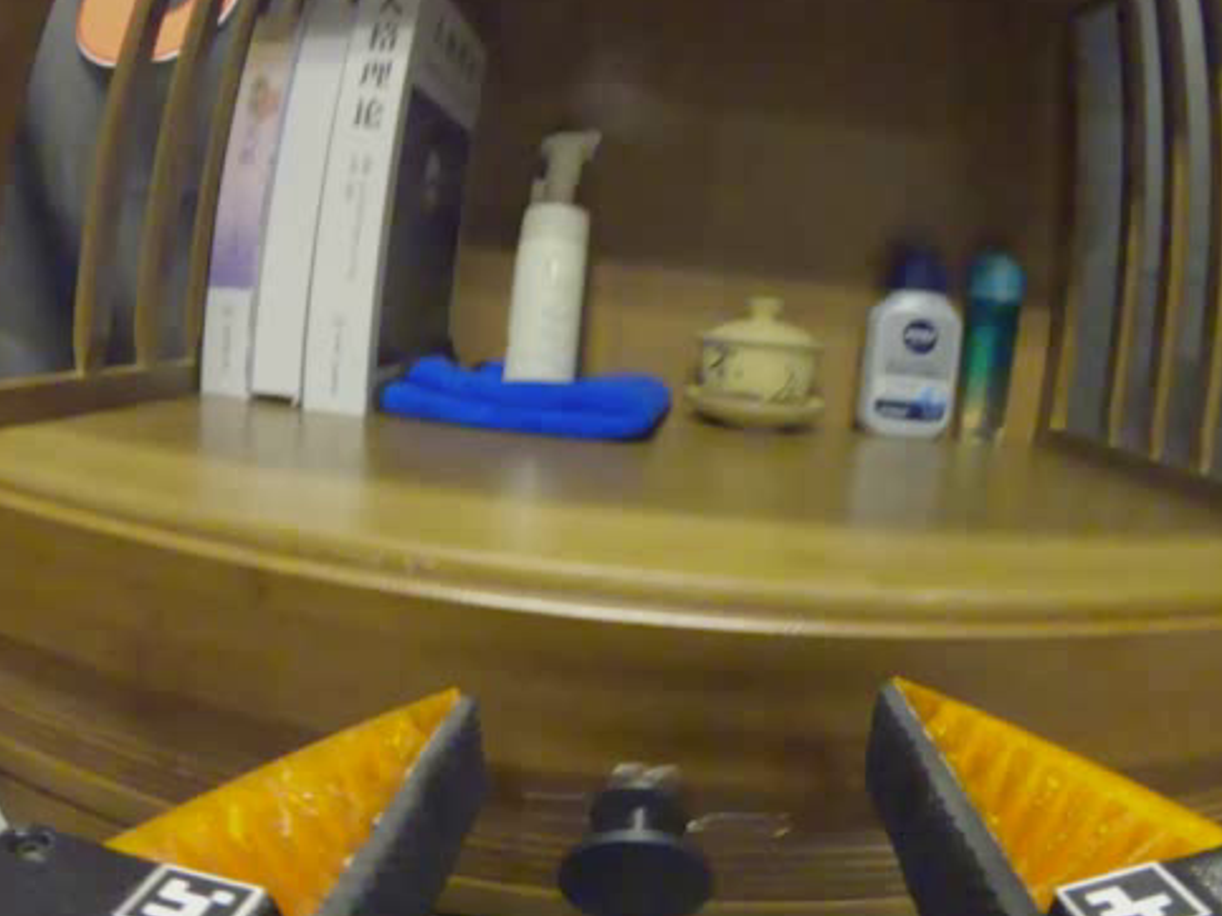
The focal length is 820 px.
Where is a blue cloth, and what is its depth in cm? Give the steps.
Location: (600, 408)
Endpoints: (389, 385), (666, 412)
Size in pixels = √((666 − 389)² + (412 − 385)²) = 278 px
Real size ≈ 14.4 cm
Distance from the camera = focal length × real size ÷ size in pixels = 820 × 14.4 ÷ 278 = 42.5 cm
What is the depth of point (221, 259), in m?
0.383
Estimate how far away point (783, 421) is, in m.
0.475
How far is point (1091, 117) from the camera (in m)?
0.493
